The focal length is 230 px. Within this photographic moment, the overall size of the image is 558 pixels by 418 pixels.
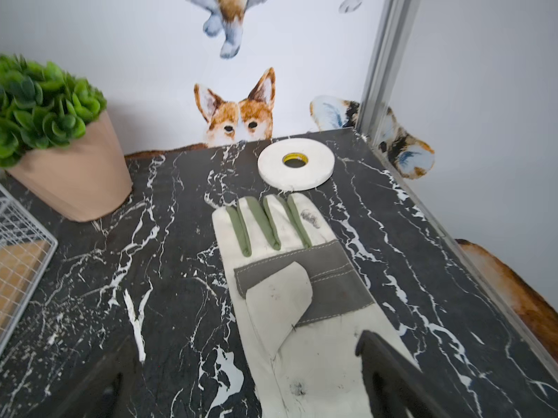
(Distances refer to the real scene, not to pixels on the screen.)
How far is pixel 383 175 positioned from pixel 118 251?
1.274ft

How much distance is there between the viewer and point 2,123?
0.613ft

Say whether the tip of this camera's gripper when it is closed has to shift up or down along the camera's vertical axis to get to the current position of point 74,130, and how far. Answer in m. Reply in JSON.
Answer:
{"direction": "up", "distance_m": 0.131}

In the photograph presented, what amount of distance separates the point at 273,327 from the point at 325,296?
60 mm

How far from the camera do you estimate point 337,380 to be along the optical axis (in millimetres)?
198

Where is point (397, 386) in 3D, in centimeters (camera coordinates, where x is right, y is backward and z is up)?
(3.8, -8.1, -5.4)

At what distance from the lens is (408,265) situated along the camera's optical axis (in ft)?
0.907

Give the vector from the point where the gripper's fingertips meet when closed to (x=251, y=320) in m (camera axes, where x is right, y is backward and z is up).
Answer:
(-0.015, -0.131, -0.050)

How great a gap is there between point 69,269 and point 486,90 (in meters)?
0.532

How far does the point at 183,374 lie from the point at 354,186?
30.4 centimetres

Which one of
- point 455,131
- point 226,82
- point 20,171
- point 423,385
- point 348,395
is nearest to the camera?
point 423,385

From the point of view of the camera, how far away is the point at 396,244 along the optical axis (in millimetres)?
295

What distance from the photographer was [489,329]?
236mm

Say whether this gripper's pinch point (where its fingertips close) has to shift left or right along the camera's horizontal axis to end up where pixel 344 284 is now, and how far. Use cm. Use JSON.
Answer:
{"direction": "right", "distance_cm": 7.7}

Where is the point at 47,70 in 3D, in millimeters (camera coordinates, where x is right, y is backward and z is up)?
(-249, -220, 139)

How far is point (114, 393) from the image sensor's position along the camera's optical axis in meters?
0.071

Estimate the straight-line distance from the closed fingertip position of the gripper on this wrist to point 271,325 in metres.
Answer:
0.138

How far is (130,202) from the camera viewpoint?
337 mm

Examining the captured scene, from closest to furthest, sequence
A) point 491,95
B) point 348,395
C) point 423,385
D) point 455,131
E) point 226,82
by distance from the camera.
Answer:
point 423,385 → point 348,395 → point 491,95 → point 455,131 → point 226,82

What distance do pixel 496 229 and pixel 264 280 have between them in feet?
0.911

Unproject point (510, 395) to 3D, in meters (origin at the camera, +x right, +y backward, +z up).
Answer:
(0.176, -0.205, -0.134)

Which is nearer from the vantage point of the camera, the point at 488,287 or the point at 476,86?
the point at 488,287

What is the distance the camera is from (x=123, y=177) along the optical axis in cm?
32.7

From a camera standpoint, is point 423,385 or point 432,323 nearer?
point 423,385

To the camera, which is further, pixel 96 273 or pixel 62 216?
pixel 62 216

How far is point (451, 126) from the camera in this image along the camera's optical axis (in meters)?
0.348

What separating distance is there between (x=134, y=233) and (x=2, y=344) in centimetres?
16.0
